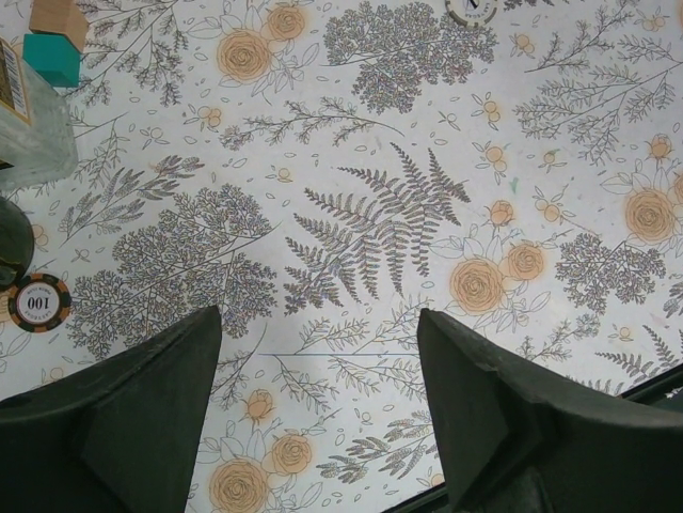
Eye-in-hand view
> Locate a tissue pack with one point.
Not visible.
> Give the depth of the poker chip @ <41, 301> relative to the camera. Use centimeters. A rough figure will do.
About 30 centimeters.
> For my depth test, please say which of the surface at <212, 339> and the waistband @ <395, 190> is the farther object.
Not in the image.
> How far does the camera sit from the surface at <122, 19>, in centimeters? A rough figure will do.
About 33 centimeters.
